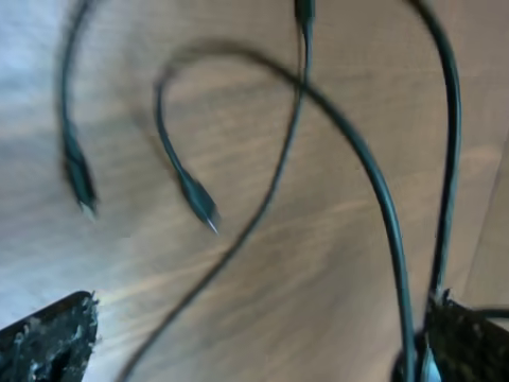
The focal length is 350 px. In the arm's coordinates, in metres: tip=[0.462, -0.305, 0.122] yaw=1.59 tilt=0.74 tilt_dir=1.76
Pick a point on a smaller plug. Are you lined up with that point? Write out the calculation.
Smaller plug: at (196, 195)
Where the gripper would land, going straight down: (106, 193)
Offset right in the image ≈ 0.055 m
Offset up in the image ≈ -0.015 m
Image right, in the arm's axes = (cos(yaw), sin(yaw)) = (cos(1.59), sin(1.59)) = (-0.019, 1.000)
Image up, in the arm's axes = (-sin(yaw), cos(yaw)) = (-1.000, -0.019)
Move = offset right × image right + offset up × image up = 0.055 × (-0.019, 1.000) + (-0.015) × (-1.000, -0.019) = (0.014, 0.055) m
Goal = tip + move = (0.462, -0.305) + (0.014, 0.055) = (0.476, -0.250) m
Distance to move = √(0.014² + 0.055²) = 0.057 m
Lined up (within 0.02 m)? 0.057 ≥ 0.02, so no
